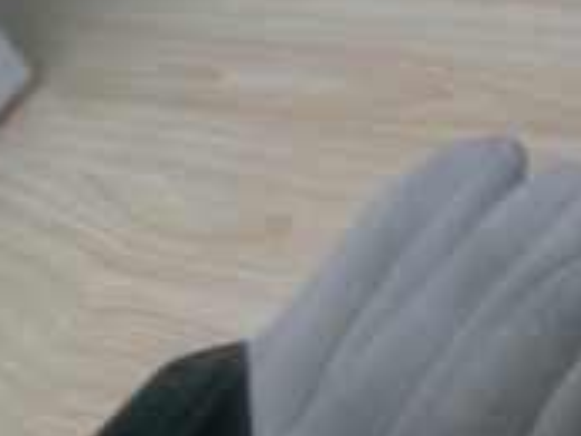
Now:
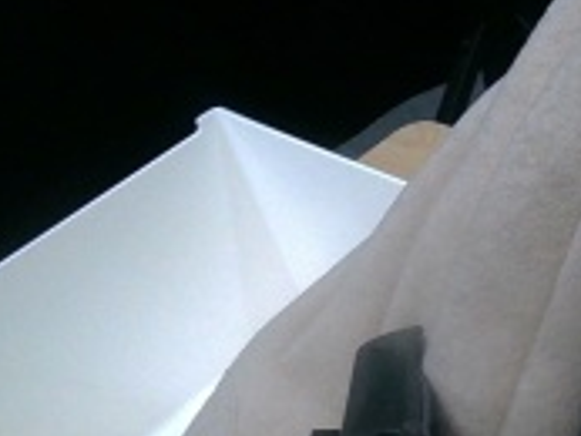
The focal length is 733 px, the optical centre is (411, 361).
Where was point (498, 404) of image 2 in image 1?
moved
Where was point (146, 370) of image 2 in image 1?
out of view
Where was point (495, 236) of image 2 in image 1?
moved
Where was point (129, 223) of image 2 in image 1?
out of view
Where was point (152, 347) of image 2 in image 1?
out of view
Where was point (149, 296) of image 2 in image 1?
out of view
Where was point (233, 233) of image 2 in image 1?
out of view
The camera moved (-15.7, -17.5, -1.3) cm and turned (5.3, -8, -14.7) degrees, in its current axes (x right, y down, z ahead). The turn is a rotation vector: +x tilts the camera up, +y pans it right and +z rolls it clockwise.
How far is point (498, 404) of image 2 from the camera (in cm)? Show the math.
Same point in image 1: it moved, so can't triangulate
Depth ≈ 8.5 cm
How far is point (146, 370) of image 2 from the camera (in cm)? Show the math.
Same point in image 1: out of view, so can't triangulate
Depth ≈ 41.5 cm
